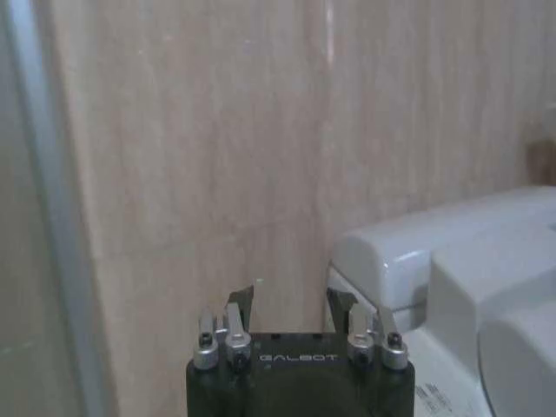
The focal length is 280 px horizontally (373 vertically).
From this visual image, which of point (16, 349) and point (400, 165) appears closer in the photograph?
point (16, 349)

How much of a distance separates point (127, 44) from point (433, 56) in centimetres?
53.7

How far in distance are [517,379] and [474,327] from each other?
0.043 metres

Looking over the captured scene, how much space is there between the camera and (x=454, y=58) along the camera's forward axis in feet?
1.841

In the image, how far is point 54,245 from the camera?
352mm

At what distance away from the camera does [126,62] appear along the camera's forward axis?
1.249ft

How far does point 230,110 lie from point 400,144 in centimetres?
33.1

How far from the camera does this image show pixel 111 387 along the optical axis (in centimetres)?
42.3

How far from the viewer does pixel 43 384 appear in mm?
352

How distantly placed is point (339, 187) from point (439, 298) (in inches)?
9.32

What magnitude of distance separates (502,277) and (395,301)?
0.390ft

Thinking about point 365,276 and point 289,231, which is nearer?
point 365,276

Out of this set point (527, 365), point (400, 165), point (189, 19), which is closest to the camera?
point (527, 365)

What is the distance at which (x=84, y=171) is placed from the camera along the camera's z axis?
381 mm

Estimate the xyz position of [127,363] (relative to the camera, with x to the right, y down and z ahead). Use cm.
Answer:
(-23.5, 17.4, 42.6)

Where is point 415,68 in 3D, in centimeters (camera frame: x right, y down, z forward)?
(25.7, -20.7, 53.2)

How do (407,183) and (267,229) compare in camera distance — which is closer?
(267,229)

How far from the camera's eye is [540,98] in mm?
660

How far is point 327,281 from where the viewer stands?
50.9 cm

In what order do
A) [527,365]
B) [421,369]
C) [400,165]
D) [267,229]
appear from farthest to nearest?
1. [400,165]
2. [267,229]
3. [421,369]
4. [527,365]

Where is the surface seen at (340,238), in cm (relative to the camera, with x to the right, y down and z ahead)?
(9.8, 3.2, 46.1)

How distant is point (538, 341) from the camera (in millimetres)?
224

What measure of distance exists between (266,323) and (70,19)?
0.435 m
